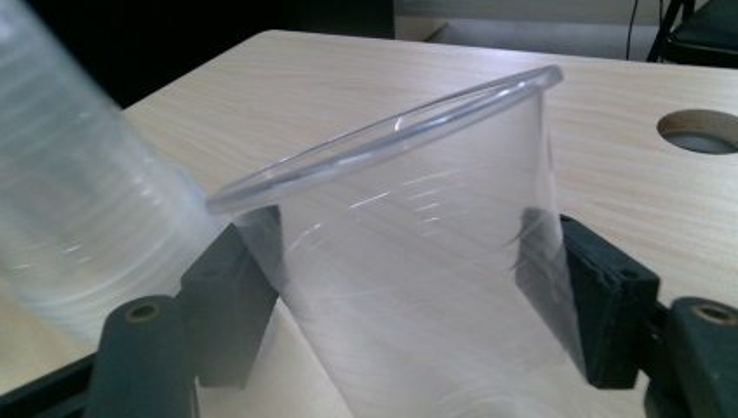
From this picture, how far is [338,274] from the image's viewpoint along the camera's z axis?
0.235ft

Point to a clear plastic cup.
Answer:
(418, 262)

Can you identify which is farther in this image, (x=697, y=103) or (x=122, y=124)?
(x=697, y=103)

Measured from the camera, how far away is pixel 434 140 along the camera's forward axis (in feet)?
0.208

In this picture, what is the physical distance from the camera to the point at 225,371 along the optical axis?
0.244 feet

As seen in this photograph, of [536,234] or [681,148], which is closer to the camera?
[536,234]

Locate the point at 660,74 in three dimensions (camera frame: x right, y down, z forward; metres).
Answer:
(0.230, -0.106, 0.296)

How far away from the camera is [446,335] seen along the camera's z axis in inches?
2.89

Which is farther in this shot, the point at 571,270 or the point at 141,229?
the point at 141,229

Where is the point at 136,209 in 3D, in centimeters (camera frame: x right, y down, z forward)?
(-7.7, 0.0, 12.5)

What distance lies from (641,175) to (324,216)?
0.235 metres

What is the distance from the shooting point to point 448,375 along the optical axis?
0.077 metres

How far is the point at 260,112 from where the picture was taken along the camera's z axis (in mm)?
388

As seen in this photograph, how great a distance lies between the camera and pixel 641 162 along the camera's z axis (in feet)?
0.766

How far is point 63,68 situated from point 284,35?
480mm

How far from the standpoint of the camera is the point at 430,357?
0.075 metres

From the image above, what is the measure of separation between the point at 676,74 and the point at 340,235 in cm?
34.8
